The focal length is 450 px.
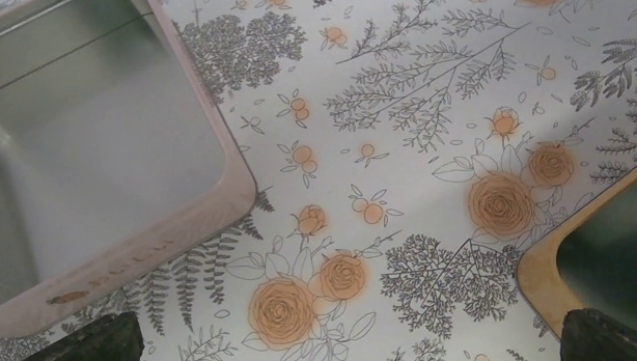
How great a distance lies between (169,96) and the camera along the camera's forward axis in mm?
328

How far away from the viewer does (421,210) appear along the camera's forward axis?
27.5 centimetres

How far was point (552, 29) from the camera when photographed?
0.983ft

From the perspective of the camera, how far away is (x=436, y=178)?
0.916ft

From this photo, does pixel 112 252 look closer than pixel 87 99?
Yes

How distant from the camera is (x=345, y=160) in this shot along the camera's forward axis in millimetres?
292

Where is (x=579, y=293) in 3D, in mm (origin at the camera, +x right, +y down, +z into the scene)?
(117, 51, 196)

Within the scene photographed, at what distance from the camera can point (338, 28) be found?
0.324 metres

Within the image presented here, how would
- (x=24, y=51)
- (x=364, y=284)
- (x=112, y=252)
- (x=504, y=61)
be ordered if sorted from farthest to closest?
(x=24, y=51), (x=504, y=61), (x=364, y=284), (x=112, y=252)

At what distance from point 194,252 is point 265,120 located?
0.321 ft

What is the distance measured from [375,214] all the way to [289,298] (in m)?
0.072

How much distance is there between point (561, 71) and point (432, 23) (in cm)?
9.3

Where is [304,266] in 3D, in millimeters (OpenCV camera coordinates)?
(-8, 52, 274)

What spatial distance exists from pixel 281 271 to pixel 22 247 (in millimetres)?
182

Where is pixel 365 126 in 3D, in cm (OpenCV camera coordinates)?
(3.2, -3.6, 29.7)

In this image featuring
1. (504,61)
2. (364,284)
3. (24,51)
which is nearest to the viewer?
(364,284)

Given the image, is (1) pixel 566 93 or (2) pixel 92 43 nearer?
(1) pixel 566 93

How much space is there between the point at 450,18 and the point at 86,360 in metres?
0.307

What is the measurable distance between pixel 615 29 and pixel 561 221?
144 mm

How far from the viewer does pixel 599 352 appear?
78mm

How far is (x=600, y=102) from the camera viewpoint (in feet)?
0.916

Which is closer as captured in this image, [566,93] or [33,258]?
[566,93]

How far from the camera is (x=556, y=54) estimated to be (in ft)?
0.964
